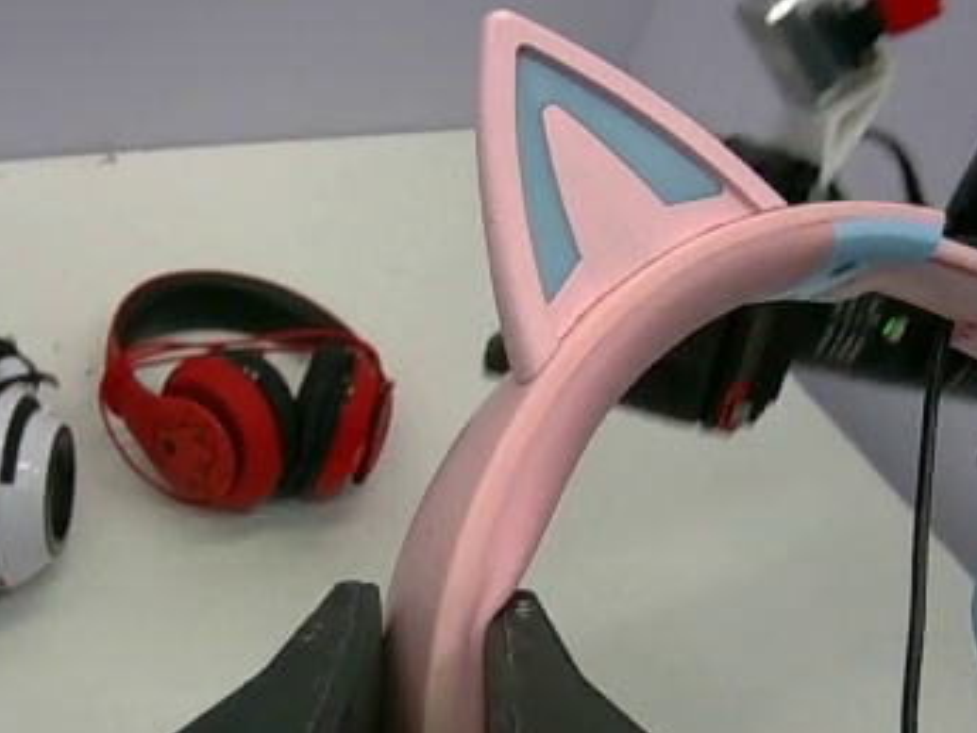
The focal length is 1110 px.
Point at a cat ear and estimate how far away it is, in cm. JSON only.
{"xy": [604, 176], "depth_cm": 15.1}
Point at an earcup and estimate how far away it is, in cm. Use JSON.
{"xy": [227, 403], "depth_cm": 57.3}
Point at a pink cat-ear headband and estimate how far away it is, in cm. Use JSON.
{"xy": [630, 230], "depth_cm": 15.0}
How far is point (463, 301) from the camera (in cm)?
81.8
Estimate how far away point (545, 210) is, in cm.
14.6
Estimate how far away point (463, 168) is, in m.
0.932
